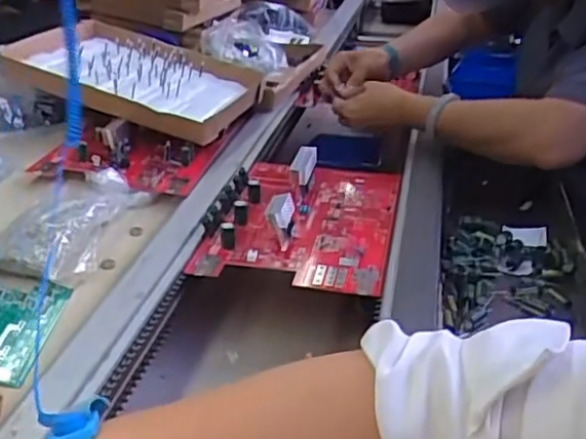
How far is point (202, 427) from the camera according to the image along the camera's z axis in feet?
1.186

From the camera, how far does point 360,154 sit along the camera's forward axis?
1060 millimetres

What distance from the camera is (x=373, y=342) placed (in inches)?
14.78

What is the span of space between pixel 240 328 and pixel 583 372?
44.3cm

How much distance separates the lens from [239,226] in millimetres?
754

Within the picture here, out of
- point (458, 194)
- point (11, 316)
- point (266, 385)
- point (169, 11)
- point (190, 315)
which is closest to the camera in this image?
point (266, 385)

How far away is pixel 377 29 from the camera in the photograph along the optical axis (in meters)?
2.001

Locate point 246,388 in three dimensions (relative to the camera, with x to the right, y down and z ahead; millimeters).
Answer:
(-25, 93, 369)

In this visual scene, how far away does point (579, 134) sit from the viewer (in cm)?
77.6

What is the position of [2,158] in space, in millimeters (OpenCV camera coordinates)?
(-368, -77, 856)

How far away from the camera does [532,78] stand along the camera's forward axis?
101.4 cm

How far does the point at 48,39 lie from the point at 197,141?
25.6 centimetres

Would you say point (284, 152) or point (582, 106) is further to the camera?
point (284, 152)

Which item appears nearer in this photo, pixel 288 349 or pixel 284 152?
pixel 288 349

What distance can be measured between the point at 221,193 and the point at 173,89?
263 mm

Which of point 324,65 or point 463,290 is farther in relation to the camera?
point 324,65

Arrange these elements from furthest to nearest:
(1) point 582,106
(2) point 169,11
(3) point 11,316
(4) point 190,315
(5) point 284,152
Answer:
(2) point 169,11
(5) point 284,152
(1) point 582,106
(4) point 190,315
(3) point 11,316

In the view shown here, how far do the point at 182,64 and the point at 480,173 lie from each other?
0.480m

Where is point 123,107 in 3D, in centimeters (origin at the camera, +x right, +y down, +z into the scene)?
(-22.4, -14.9, 89.2)

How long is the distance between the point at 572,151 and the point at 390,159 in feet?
1.119

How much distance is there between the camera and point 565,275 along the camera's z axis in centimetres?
74.6

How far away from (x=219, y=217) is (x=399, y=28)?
4.941ft

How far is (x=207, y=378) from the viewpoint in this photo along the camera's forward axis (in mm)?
713
